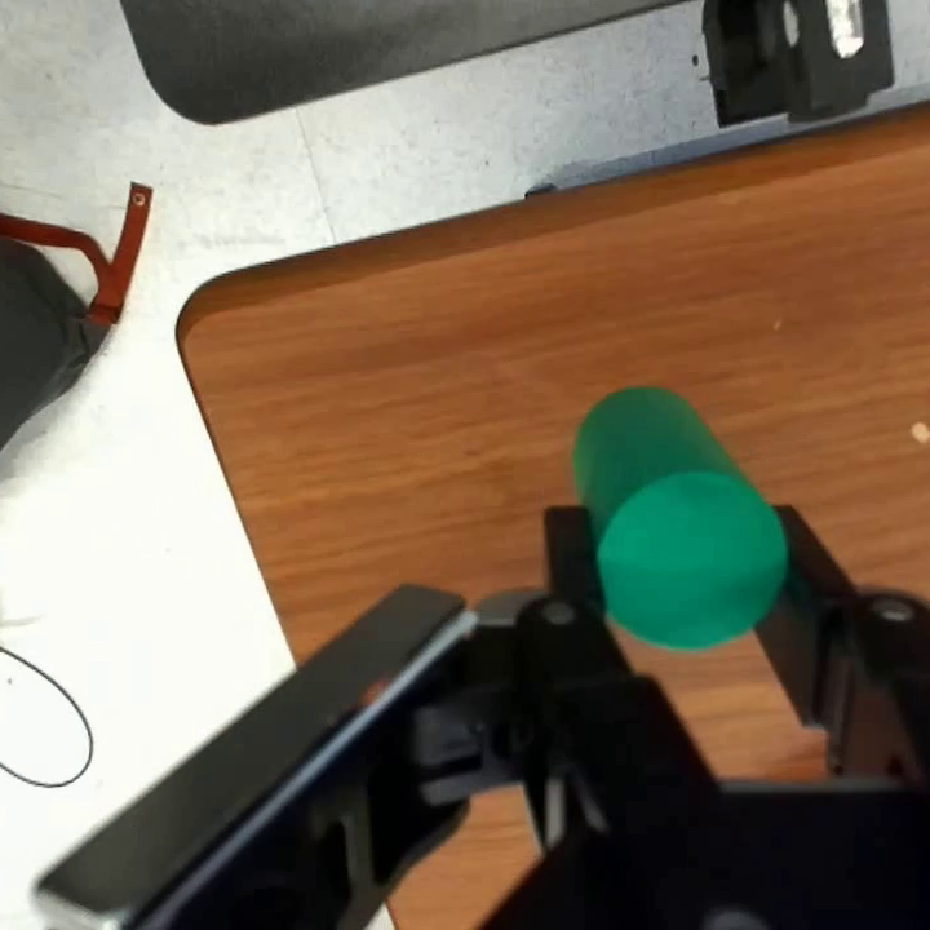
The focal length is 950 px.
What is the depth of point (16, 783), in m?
1.416
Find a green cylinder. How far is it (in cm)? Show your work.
Position in the image: (686, 527)
Opposite edges: (595, 536), (758, 495)
Apparent span = √((758 − 595)² + (536 − 495)²) = 168 px
Actual span ≈ 2.5 cm
Depth = focal length × actual span / apparent span = 950 × 2.5 / 168 = 14.1 cm
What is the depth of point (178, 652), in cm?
129.2
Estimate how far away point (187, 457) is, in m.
1.170
